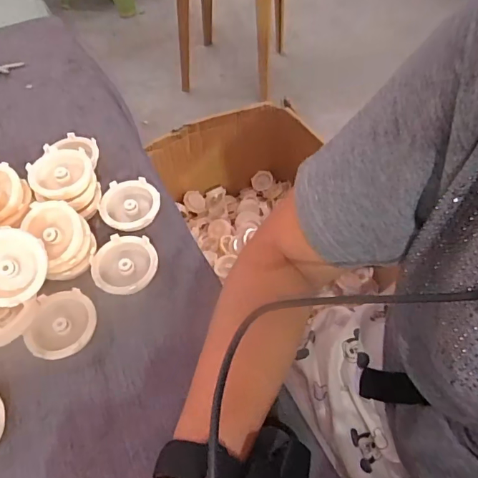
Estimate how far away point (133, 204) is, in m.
0.430
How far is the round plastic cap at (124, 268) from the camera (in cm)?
39.6
